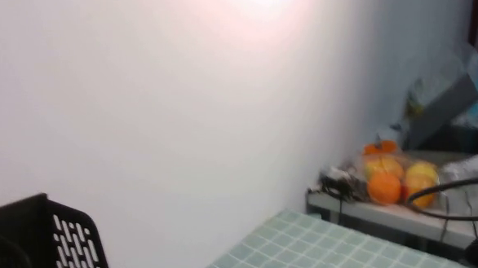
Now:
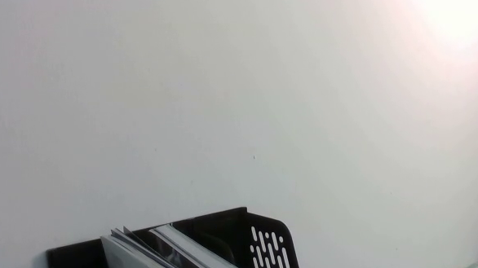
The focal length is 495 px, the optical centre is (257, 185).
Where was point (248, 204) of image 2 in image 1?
[49, 189]
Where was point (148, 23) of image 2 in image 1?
out of view
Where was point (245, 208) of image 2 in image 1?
[44, 194]
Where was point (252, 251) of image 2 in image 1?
[56, 239]
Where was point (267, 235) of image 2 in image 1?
[71, 225]
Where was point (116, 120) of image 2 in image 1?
out of view
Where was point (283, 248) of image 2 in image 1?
[89, 240]
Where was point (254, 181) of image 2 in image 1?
[56, 163]
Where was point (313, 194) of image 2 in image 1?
[126, 168]
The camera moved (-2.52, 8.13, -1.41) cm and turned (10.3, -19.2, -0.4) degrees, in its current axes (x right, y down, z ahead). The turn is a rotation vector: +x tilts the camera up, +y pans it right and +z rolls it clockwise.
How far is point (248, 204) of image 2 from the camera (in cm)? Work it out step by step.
Match in image 1: (49, 189)
Lens distortion: small
Without the rotation = (49, 189) rotated by (-10.3, 19.2, 0.4) degrees = (224, 275)
Disparity in y = 275 − 204 = 71 px
Pixels from centre = 275 − 185 = 90 px
Depth = (focal length × move down − pixels from centre × move ahead) / disparity = (495 × 8.13 − 90 × (-1.41)) / 71 = (4024.35 − (-126.9)) / 71 = 4151.25 / 71 = 58.5 cm
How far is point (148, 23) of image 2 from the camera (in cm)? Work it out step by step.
Match in image 1: out of view, so can't triangulate
Estimated depth ≈ 49.2 cm
